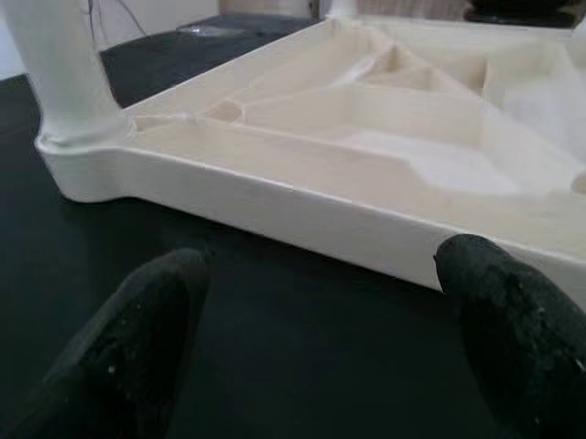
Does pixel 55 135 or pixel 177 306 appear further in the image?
pixel 55 135

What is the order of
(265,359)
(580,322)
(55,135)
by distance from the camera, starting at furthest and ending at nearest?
1. (55,135)
2. (265,359)
3. (580,322)

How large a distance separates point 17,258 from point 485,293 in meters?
0.219

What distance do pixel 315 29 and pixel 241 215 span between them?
0.320 m

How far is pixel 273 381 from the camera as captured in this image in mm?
138

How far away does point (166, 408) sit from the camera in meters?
0.069

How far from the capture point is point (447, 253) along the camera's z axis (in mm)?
93

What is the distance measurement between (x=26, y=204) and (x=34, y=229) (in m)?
0.029

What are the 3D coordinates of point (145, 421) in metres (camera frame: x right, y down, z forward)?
(-0.026, 0.036, 0.064)

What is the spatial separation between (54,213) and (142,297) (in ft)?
0.631

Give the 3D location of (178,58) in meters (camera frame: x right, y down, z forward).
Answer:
(-0.158, -0.217, 0.511)

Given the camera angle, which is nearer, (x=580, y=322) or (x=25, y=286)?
(x=580, y=322)

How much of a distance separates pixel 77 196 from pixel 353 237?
0.567ft

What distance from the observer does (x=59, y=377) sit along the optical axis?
0.057 meters

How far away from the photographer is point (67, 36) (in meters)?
0.194

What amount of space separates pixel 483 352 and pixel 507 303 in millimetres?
13

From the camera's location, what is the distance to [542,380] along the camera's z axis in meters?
0.060

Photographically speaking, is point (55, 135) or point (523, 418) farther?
point (55, 135)

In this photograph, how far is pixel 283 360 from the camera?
14.5 centimetres

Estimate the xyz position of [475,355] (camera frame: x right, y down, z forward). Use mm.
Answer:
(39, 30, 77)

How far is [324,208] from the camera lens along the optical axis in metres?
0.170

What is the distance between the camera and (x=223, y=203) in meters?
0.200

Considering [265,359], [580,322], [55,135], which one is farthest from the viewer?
[55,135]
